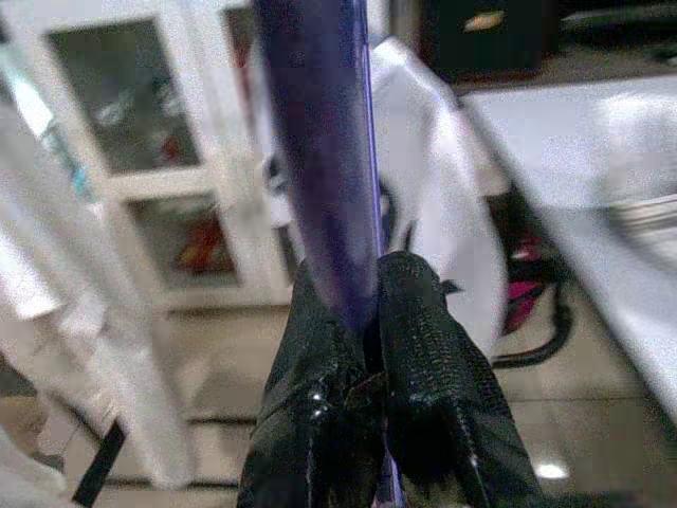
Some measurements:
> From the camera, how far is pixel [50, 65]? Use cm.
Approximately 90cm.
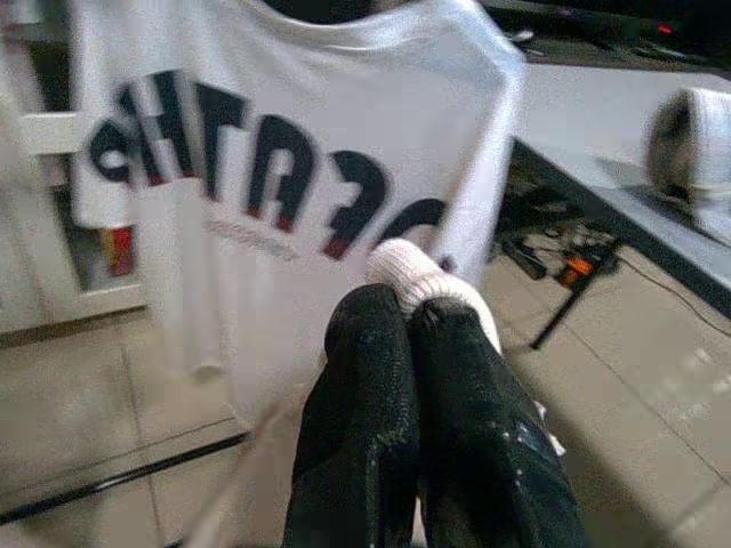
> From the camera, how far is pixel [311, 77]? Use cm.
Approximately 34cm.
